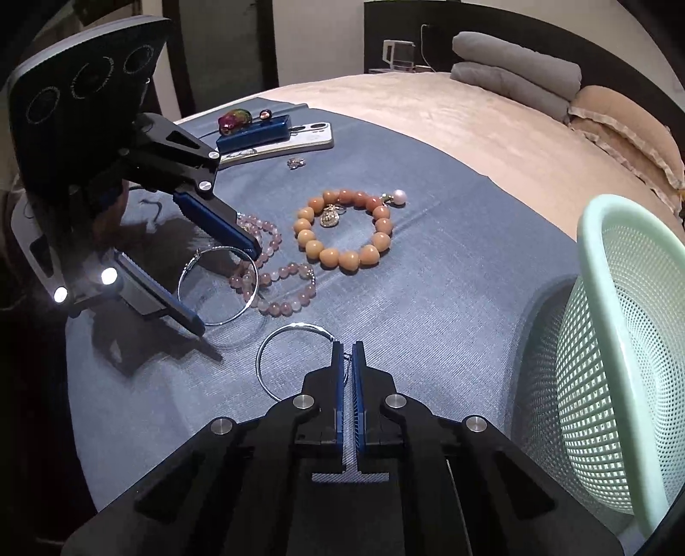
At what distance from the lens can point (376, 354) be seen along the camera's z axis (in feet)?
0.40

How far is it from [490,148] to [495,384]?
305mm

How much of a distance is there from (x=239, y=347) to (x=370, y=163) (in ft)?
0.65

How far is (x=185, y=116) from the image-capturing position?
1149mm

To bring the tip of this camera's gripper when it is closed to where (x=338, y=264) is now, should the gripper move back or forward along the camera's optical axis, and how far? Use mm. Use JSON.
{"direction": "forward", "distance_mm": 24}

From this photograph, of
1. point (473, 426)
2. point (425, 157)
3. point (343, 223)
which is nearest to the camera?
point (473, 426)

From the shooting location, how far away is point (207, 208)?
4.68 inches

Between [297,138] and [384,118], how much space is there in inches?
5.65

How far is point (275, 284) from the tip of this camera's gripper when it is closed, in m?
0.06

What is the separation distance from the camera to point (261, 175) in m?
0.23

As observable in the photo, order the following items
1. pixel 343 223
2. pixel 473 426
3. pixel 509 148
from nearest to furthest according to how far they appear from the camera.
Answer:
pixel 473 426 < pixel 343 223 < pixel 509 148

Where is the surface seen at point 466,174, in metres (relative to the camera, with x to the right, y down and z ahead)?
(0.121, -0.107, 0.219)

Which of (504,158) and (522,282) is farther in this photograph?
(504,158)

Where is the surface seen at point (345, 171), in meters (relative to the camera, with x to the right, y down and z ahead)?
(0.003, -0.101, 0.223)

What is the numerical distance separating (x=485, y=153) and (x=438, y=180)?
12.1cm

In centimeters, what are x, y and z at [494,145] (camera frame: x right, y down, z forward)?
(21.2, -19.4, 28.5)

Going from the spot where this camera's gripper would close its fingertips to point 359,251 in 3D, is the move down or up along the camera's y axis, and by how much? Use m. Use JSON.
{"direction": "up", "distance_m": 0.056}

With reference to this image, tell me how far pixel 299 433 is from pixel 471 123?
18.68 inches

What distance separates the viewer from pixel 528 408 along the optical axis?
97mm

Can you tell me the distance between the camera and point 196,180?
4.73 inches

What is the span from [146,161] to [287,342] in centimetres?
12.9

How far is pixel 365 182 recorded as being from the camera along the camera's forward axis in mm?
209

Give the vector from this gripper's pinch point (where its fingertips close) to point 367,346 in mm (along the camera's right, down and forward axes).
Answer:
(11, -7, -6)

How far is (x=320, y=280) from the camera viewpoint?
0.15 m

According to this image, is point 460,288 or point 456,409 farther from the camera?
point 460,288

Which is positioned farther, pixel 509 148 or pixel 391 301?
pixel 509 148

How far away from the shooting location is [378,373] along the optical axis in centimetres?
9.8
